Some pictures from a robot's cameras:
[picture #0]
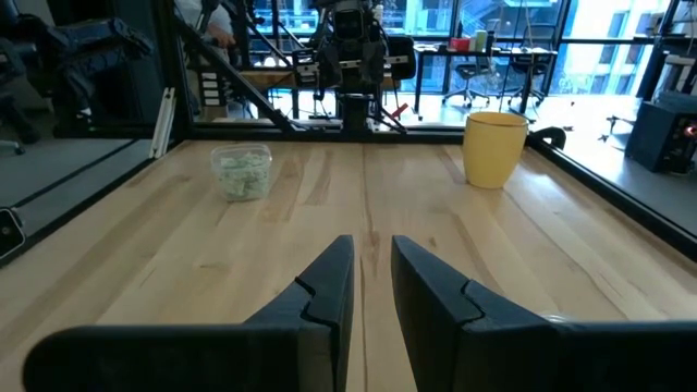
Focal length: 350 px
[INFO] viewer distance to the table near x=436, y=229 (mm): 434
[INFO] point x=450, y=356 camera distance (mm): 67
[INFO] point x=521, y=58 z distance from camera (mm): 3821
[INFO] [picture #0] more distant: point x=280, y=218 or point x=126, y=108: point x=126, y=108
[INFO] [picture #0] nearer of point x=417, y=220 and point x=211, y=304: point x=211, y=304
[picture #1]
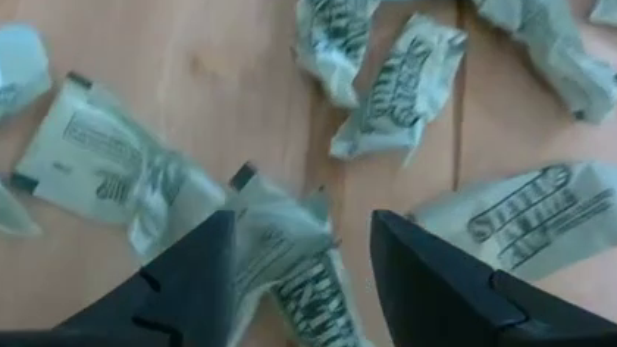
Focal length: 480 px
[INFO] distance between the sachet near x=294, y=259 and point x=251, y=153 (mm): 31
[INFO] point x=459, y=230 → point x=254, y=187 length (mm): 57
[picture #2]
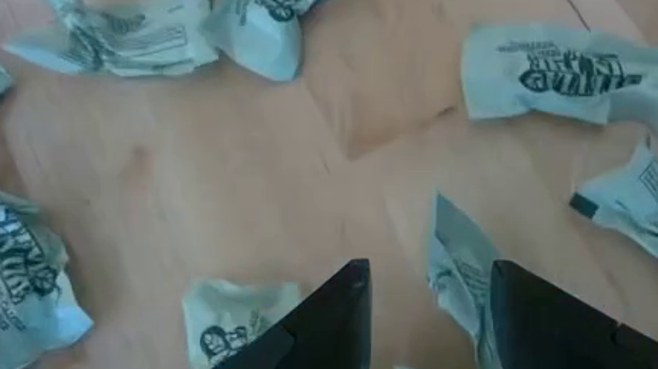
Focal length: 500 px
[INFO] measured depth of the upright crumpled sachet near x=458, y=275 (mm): 116
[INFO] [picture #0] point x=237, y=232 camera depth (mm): 422
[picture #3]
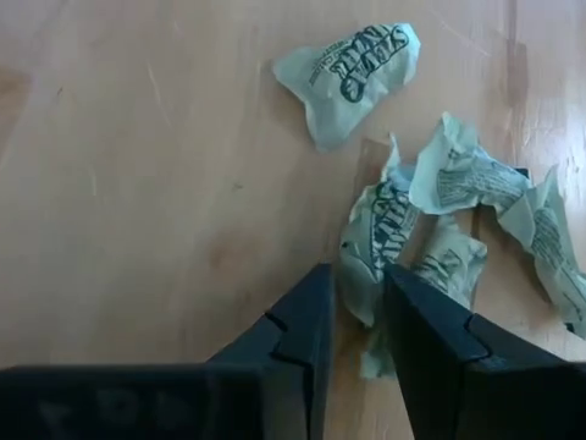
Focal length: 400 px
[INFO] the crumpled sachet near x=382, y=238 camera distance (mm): 106
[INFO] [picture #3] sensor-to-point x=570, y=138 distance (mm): 150
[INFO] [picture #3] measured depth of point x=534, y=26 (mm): 157
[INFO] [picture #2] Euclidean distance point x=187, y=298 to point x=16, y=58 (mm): 97
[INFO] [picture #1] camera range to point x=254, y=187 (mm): 128
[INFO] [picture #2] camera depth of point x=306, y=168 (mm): 140
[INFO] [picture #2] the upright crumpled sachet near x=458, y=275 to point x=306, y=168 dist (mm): 51
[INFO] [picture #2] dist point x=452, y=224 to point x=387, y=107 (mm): 39
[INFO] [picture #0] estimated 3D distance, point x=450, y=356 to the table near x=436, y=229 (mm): 378
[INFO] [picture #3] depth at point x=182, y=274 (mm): 101
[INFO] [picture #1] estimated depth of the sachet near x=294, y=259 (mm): 122
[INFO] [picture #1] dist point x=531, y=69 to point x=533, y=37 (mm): 12
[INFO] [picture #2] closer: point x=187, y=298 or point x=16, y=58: point x=187, y=298
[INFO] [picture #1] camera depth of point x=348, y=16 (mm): 136
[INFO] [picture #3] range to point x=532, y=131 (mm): 145
